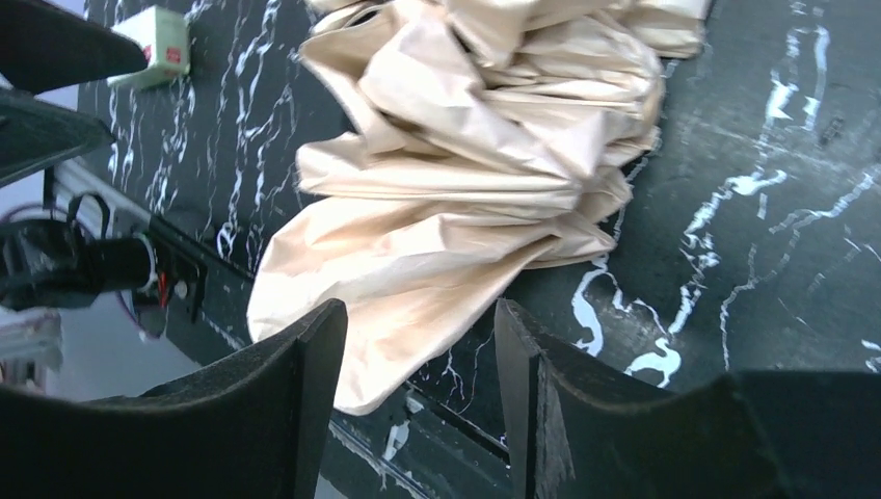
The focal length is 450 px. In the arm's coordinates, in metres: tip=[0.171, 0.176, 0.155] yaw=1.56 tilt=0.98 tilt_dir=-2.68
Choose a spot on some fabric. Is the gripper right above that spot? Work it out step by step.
Fabric: at (500, 94)
Going straight down, the gripper lands at: (559, 274)
Error right in the image ~ 0.002 m
Error up in the image ~ 0.085 m
Image right, in the arm's axes = (cos(yaw), sin(yaw)) = (cos(1.56), sin(1.56)) = (0.011, 1.000)
Image up, in the arm's axes = (-sin(yaw), cos(yaw)) = (-1.000, 0.011)
Move = error right * image right + error up * image up = 0.002 * (0.011, 1.000) + 0.085 * (-1.000, 0.011) = (-0.085, 0.003) m
Target = tip + move = (0.171, 0.176) + (-0.085, 0.003) = (0.086, 0.179) m
Length of the move = sqrt((-0.085)**2 + 0.003**2) = 0.085 m
Lined up (within 0.02 m)? 0.085 >= 0.02, so no
